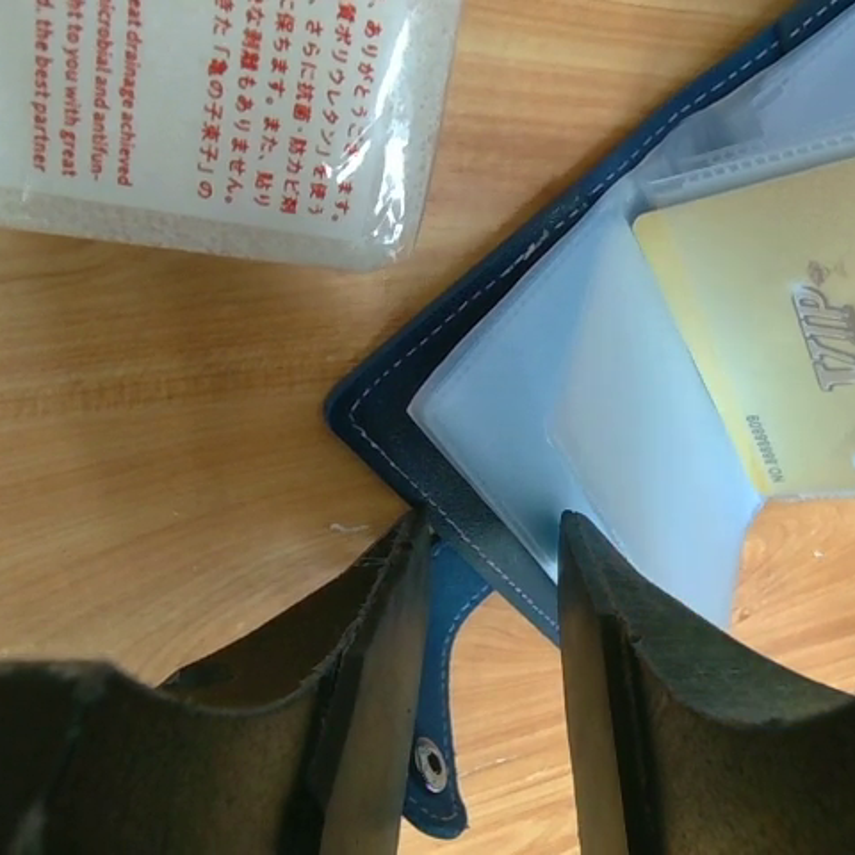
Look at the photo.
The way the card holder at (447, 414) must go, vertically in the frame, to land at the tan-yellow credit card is up.
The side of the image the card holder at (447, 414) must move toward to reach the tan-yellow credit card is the right.
